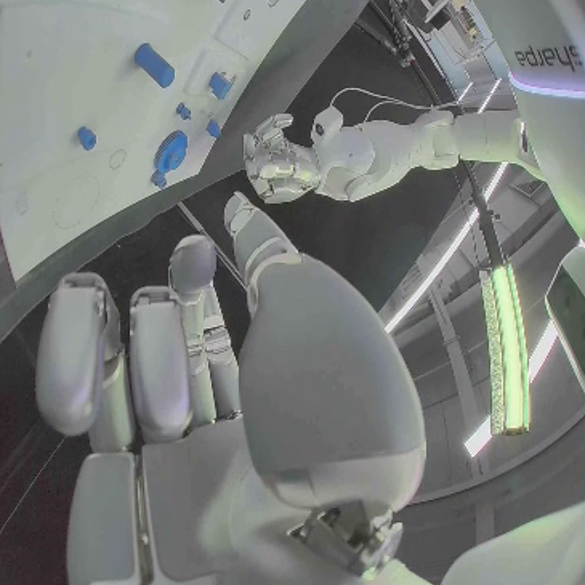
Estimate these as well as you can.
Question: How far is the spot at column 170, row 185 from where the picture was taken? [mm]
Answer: 350

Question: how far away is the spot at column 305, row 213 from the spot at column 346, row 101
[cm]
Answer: 51.7

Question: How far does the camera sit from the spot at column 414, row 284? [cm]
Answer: 267.7

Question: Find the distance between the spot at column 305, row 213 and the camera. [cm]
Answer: 113.5

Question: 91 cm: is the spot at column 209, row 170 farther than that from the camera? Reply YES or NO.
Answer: NO

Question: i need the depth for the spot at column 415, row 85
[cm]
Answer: 58.2

